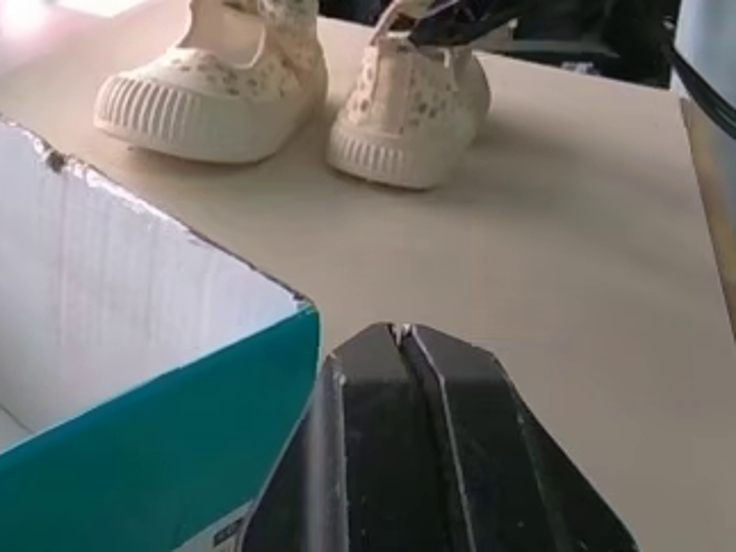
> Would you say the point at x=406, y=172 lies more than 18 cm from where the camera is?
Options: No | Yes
Yes
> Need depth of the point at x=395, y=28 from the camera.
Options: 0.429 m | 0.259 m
0.429 m
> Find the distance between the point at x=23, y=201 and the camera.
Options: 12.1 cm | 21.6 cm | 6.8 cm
21.6 cm
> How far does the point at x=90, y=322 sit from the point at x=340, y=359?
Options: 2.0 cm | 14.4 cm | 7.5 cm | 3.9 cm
14.4 cm
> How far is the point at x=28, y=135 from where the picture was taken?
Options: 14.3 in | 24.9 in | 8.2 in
8.2 in
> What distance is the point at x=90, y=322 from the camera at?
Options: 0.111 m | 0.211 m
0.211 m
